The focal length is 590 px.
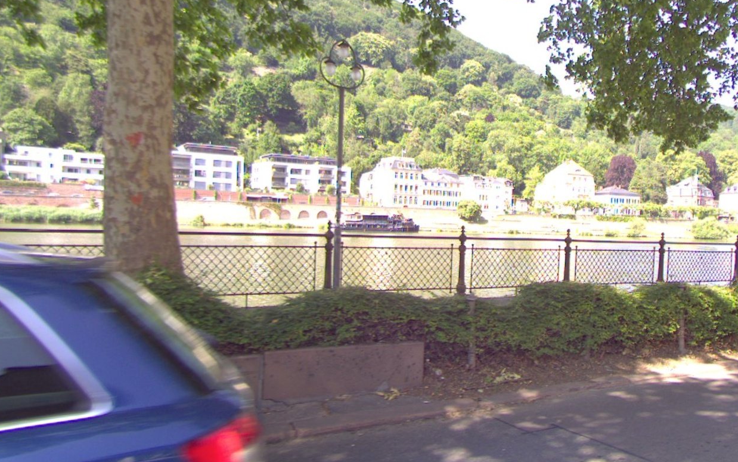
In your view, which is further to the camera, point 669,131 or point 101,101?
point 669,131

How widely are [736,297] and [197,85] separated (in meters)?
8.67

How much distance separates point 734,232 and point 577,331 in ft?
32.5

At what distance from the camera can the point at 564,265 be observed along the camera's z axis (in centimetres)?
1139

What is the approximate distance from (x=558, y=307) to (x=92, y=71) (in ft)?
16.2

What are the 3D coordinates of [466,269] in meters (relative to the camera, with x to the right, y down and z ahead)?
(1.79, 0.67, 10.52)

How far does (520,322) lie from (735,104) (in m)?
11.8

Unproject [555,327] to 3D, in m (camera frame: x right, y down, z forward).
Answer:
(2.05, 1.02, 6.24)

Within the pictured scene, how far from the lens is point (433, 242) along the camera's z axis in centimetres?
1025

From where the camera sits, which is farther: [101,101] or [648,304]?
[648,304]

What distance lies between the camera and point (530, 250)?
36.5ft

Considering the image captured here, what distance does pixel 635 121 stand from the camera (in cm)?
1687

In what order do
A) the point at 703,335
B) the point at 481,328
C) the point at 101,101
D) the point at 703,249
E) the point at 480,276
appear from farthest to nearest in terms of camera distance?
the point at 703,249, the point at 480,276, the point at 703,335, the point at 481,328, the point at 101,101

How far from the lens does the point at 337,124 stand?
29.8 feet

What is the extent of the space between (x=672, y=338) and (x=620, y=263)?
17.3ft

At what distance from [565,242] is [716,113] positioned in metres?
6.47

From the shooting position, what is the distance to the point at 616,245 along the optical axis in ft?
39.3

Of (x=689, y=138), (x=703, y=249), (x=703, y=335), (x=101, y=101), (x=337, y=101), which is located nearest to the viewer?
(x=101, y=101)

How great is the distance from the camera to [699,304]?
7192 mm

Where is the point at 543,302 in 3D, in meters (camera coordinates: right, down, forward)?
(1.91, 0.75, 6.20)

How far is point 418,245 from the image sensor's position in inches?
398

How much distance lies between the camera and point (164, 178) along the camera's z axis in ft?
18.0
